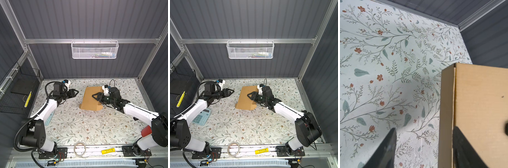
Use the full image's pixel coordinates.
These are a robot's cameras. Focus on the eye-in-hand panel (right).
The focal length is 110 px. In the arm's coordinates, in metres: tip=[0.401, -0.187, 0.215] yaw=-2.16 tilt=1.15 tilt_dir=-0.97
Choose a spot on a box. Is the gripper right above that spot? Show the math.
Box: pixel (490, 101)
Where the gripper would land: (360, 138)
Error right in the image ≈ 0.093 m
Error up in the image ≈ 0.037 m
Image right, in the arm's axes = (cos(yaw), sin(yaw)) = (cos(-2.16), sin(-2.16)) = (-0.556, -0.831)
Image up, in the arm's axes = (-sin(yaw), cos(yaw)) = (0.831, -0.556)
Move = error right × image right + error up × image up = 0.093 × (-0.556, -0.831) + 0.037 × (0.831, -0.556) = (-0.021, -0.098) m
Goal = tip + move = (0.401, -0.187) + (-0.021, -0.098) = (0.380, -0.285) m
Distance to move = √((-0.021)² + (-0.098)²) = 0.100 m
Lined up (within 0.02 m)? 0.100 ≥ 0.02, so no
